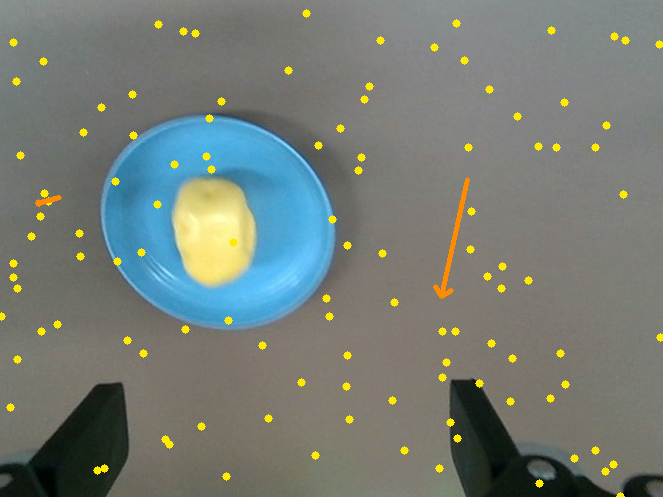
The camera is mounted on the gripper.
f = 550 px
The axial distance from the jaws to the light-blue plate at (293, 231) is 31.5 cm.
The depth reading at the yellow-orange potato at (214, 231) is 43.1 cm.
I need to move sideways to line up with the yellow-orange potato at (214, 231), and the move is 7.3 cm left.
